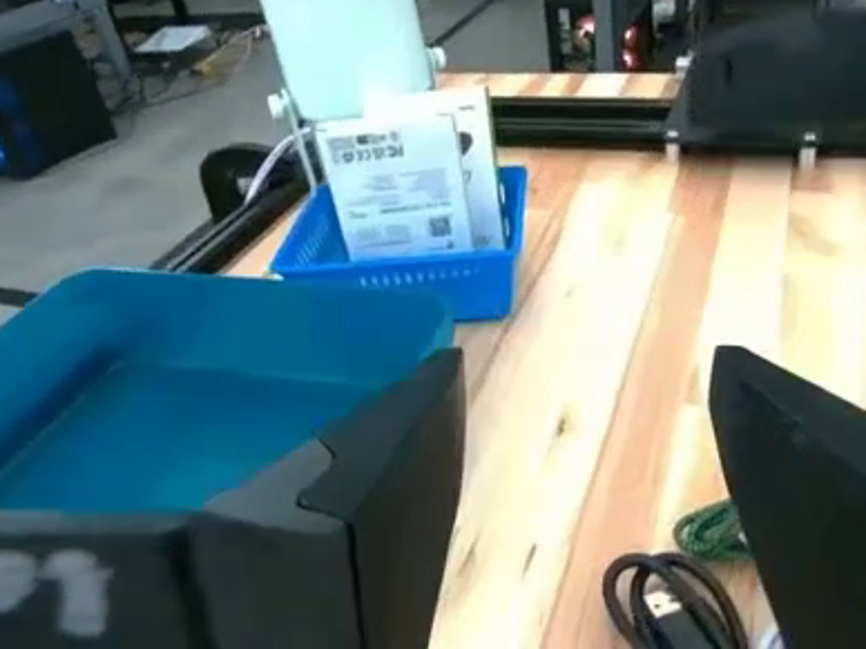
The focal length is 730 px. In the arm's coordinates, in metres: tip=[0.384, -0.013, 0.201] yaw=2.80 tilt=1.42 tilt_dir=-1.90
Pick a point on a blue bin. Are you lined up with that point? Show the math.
Blue bin: pixel (103, 402)
Where the gripper would land if it went straight down: below the picture
Error right in the picture ≈ -0.284 m
Error up in the picture ≈ 0.246 m
Picture right, in the arm's axes = (cos(yaw), sin(yaw)) = (cos(2.80), sin(2.80)) = (-0.942, 0.335)
Picture up, in the arm's axes = (-sin(yaw), cos(yaw)) = (-0.335, -0.942)
Move = error right × picture right + error up × picture up = -0.284 × (-0.942, 0.335) + 0.246 × (-0.335, -0.942) = (0.185, -0.327) m
Target = tip + move = (0.384, -0.013) + (0.185, -0.327) = (0.569, -0.340) m
Distance to move = √(0.185² + (-0.327)²) = 0.376 m
Lined up (within 0.02 m)? 0.376 ≥ 0.02, so no
